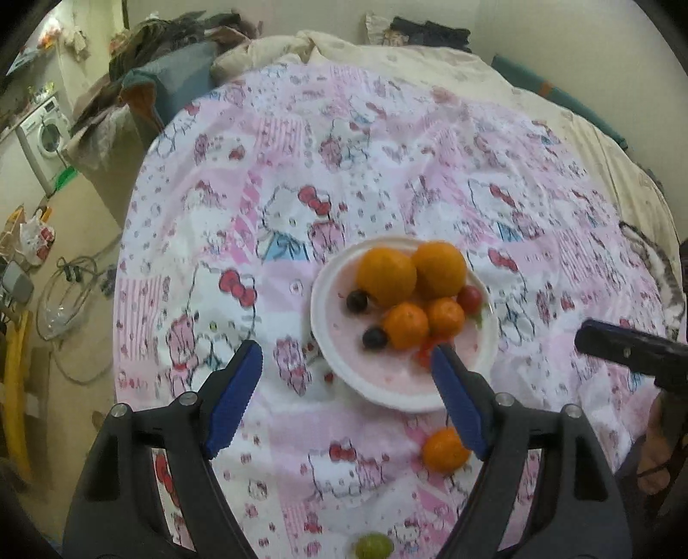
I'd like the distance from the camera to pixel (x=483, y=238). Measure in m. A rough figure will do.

Pixel (x=483, y=238) appears at a camera distance of 0.33 metres.

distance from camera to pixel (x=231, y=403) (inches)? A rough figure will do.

The camera is separated from pixel (x=231, y=403) by 3 inches.

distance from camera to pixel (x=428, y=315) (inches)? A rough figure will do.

The range from the camera to pixel (x=428, y=315) is 10 inches.

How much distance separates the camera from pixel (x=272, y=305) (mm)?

The range from the camera to pixel (x=272, y=305) is 245 millimetres.

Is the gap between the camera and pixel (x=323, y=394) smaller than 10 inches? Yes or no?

Yes.

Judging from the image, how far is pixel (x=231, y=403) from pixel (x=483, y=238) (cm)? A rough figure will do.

Between pixel (x=231, y=403) and pixel (x=483, y=238), the distance is 36 centimetres.

